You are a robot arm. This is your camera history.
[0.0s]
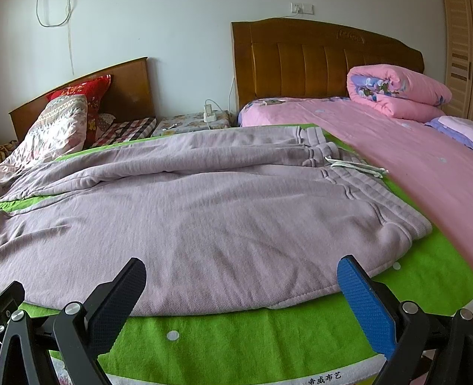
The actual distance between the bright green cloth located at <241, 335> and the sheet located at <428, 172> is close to 0.754 m.
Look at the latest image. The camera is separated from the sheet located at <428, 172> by 0.559 m.
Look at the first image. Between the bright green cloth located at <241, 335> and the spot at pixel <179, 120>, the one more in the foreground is the bright green cloth located at <241, 335>.
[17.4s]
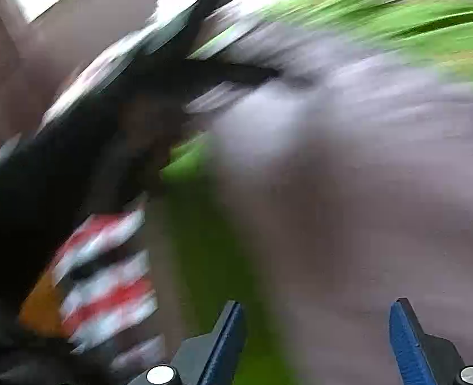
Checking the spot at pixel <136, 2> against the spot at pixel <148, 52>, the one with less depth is the spot at pixel <148, 52>.
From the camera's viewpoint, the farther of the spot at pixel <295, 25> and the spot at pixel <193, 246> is the spot at pixel <295, 25>.
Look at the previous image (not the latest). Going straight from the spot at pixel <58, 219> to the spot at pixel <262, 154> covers 0.381 m.
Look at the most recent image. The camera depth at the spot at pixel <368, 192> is 0.173 m.
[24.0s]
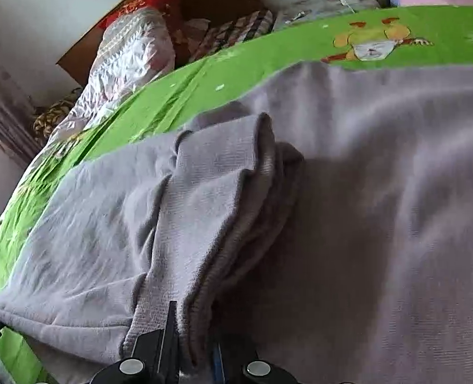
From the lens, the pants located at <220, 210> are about 0.128 m away.
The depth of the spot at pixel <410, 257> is 0.111 m.
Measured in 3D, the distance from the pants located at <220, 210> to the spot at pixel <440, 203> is 0.106 m.
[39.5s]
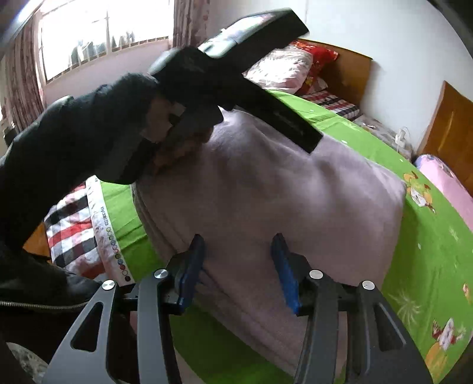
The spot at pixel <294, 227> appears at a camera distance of 0.121 m.
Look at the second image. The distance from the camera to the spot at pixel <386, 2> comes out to 0.388 m.
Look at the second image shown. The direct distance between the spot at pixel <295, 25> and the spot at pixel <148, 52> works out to 0.233 m.
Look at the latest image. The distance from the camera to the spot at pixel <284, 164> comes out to 0.170 m.
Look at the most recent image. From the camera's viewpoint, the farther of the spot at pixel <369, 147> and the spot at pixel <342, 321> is the spot at pixel <369, 147>.
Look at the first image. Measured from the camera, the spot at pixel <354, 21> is 1.323 m away.
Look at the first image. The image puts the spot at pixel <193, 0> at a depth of 1.175 m.
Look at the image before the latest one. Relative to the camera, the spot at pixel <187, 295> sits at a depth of 0.104 m.
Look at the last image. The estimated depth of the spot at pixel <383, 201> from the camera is 0.134 m.
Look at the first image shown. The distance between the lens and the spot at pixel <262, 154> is 0.412 m.
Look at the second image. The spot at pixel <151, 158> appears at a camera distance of 0.277 m.
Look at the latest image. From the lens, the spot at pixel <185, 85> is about 0.093 m away.
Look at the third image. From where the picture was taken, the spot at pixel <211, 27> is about 1.427 m away.
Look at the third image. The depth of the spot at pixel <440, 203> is 0.115 m.
